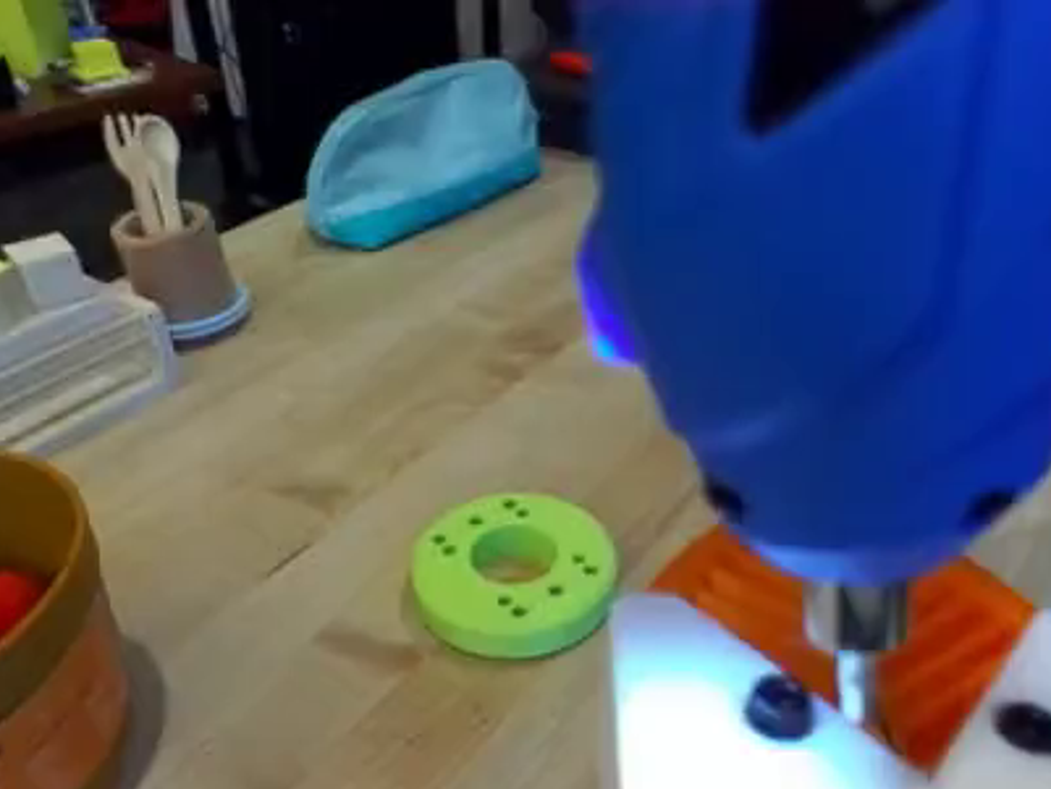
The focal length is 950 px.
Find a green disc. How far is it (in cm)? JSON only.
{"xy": [515, 554], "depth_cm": 42.7}
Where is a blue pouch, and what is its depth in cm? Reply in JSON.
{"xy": [428, 148], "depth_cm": 72.2}
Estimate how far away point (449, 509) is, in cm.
46.4
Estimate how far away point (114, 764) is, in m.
0.330
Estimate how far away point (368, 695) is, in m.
0.373
